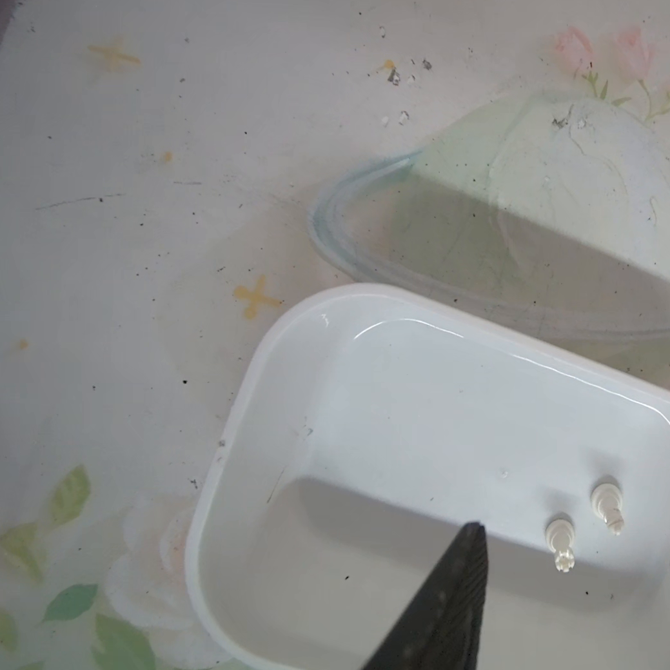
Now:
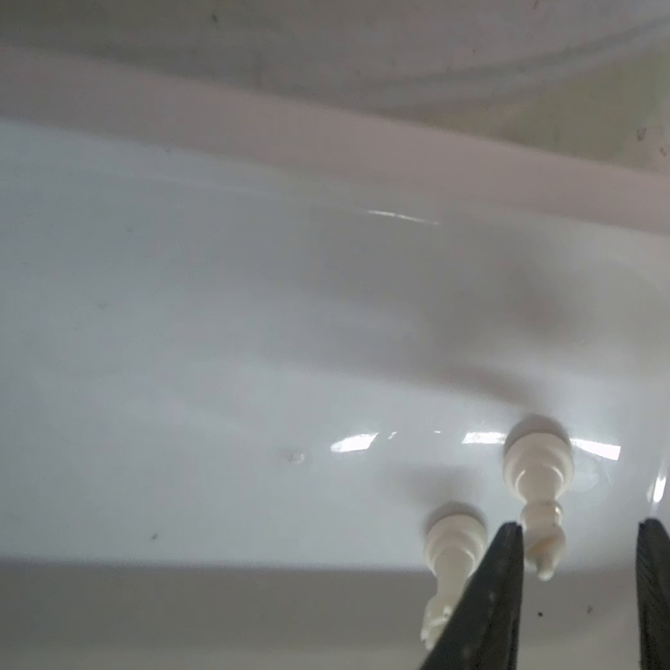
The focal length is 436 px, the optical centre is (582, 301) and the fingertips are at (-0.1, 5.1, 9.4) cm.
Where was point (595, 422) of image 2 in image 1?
[636, 483]
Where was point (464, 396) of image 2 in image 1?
[579, 462]
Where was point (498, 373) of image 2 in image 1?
[598, 453]
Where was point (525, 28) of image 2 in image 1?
[635, 321]
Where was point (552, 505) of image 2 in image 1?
[617, 513]
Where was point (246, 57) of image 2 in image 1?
[539, 315]
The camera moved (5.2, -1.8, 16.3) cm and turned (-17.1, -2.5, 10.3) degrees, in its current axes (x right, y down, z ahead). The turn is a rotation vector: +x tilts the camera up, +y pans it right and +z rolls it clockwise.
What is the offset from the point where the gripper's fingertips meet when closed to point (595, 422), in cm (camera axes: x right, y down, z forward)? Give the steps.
In image 1: (636, 483)
Lens distortion: small, but non-square pixels can throw off triangulation
Depth ~ 12.4 cm
Right of the camera ~ 0.4 cm
Down from the camera ~ 3.2 cm
From the fingertips = (right, down, depth) - fingertips = (0.4, 3.2, 12.4) - (-0.1, 5.1, 9.4) = (0.5, -1.9, 3.0) cm
Between the fingers? no
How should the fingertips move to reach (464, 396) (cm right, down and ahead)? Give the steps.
In image 1: (579, 462)
Lens distortion: small
Corrected for the turn = (579, 462) rotated by (17.1, 2.5, -10.3) degrees = (614, 322)
Disparity in x = 614 - 464 = 150 px
Pixels from centre = 614 - 582 = 32 px
Depth = (focal length * move right - pixels from centre * move ahead) / disparity = (436 * 5.2 - 32 * 16.3) / 150 = (2267.2 - 521.6) / 150 = 1745.6 / 150 = 11.6 cm
Right of the camera ~ -3.2 cm
Down from the camera ~ 2.4 cm
From the fingertips = (right, down, depth) - fingertips = (-3.2, 2.4, 11.6) - (-0.1, 5.1, 9.4) = (-3.1, -2.7, 2.2) cm
Between the fingers? no
